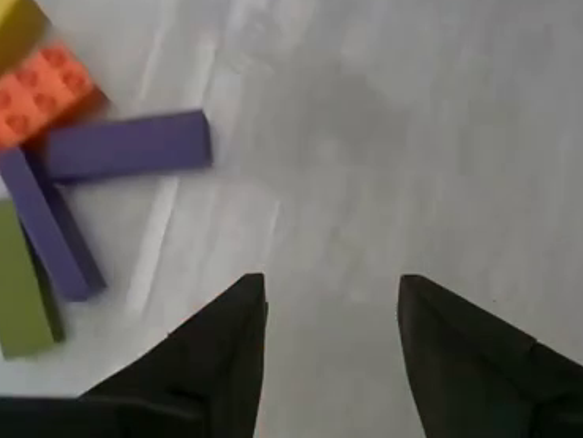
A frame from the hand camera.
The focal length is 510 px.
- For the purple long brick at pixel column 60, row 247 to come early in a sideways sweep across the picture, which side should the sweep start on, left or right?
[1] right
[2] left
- [2] left
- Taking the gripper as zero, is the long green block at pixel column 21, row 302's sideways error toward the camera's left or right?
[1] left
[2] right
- [1] left
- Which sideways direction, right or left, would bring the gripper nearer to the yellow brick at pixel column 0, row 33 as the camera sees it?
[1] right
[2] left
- [2] left
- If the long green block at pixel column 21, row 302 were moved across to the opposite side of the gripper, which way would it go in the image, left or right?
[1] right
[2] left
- [1] right
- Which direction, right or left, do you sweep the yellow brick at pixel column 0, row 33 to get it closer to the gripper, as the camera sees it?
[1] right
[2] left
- [1] right
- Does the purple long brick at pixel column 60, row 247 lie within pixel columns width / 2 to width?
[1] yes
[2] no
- [2] no
